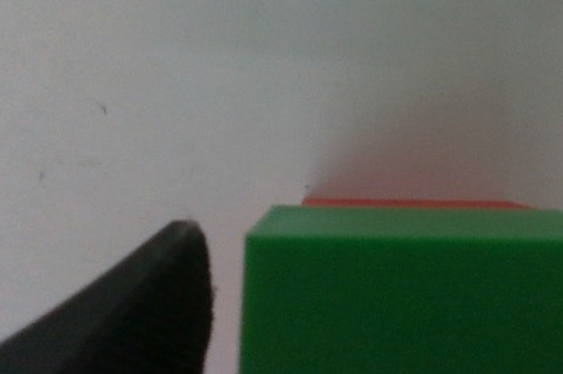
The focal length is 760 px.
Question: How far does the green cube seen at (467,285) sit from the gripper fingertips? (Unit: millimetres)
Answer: Roughly 29 millimetres

